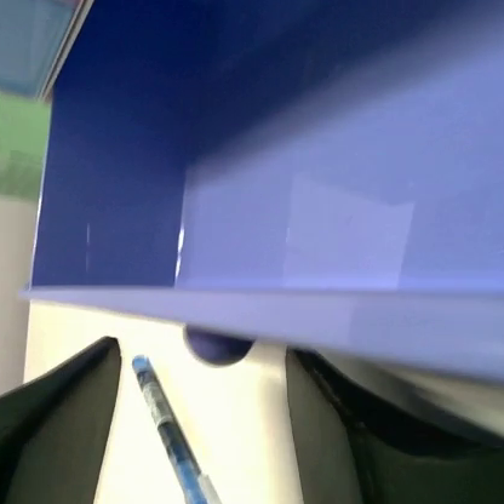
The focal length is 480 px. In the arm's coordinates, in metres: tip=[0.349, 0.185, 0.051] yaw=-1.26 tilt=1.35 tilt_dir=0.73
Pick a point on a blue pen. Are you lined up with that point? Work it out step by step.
Blue pen: pixel (179, 454)
Where the gripper would land, going straight down: (295, 357)
Gap right in the picture ≈ -0.090 m
Gap up in the picture ≈ -0.041 m
Picture right, in the arm's axes = (cos(yaw), sin(yaw)) = (cos(-1.26), sin(-1.26)) = (0.306, -0.952)
Picture up, in the arm's axes = (-sin(yaw), cos(yaw)) = (0.952, 0.306)
Move = gap right × picture right + gap up × picture up = -0.090 × (0.306, -0.952) + (-0.041) × (0.952, 0.306) = (-0.067, 0.073) m
Goal = tip + move = (0.349, 0.185) + (-0.067, 0.073) = (0.282, 0.258) m
Length of the move = √((-0.067)² + 0.073²) = 0.099 m
Lined up (within 0.02 m)? 0.099 ≥ 0.02, so no
